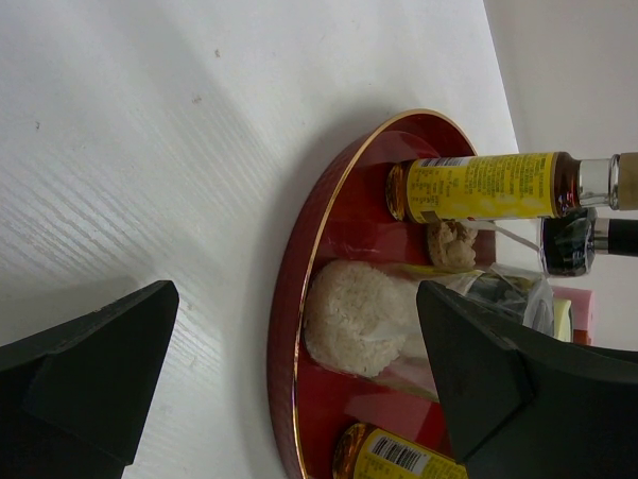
What's the distance between point x=568, y=330 and the yellow-labelled bottle at pixel x=487, y=187? approximately 0.095 meters
